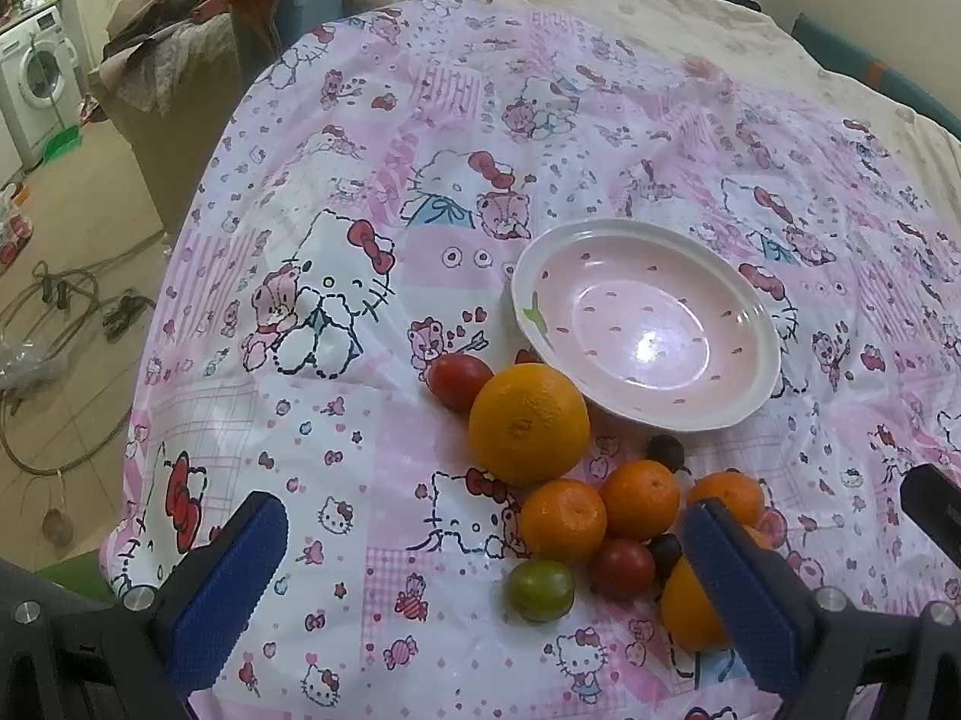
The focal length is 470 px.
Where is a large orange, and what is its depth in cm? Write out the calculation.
Pixel: (529, 434)
Endpoints: (485, 469), (571, 382)
Span in the image = √((571 − 485)² + (469 − 382)²) = 122 px
True span ≈ 6.1 cm
Depth = focal length × true span ÷ span in the image = 470 × 6.1 ÷ 122 = 23.5 cm
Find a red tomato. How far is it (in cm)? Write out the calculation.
Pixel: (456, 379)
Endpoints: (440, 402), (471, 355)
Span in the image = √((471 − 440)² + (402 − 355)²) = 56 px
True span ≈ 3.1 cm
Depth = focal length × true span ÷ span in the image = 470 × 3.1 ÷ 56 = 26.0 cm
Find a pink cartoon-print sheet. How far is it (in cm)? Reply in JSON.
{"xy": [344, 423], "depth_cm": 24.2}
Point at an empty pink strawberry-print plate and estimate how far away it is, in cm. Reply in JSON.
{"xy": [756, 324], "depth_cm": 31.2}
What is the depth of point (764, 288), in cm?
34.9
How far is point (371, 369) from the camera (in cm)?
26.1
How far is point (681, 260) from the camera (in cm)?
35.7
